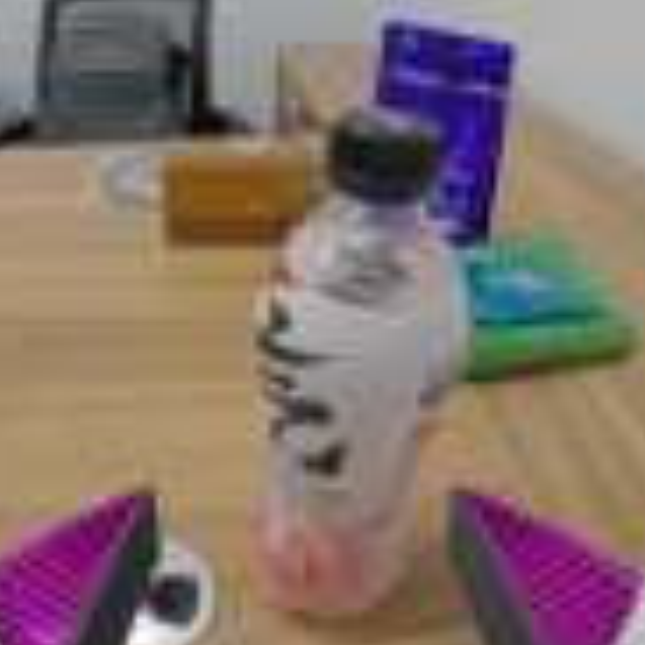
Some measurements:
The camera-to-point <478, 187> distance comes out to 20.3in.
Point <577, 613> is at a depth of 3.9in.
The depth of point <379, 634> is 9.9in.
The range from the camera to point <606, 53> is 35.3in.
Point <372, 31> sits 68.1in from the camera.
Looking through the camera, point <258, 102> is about 71.1in away.
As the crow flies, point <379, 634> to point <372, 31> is 70.7in.
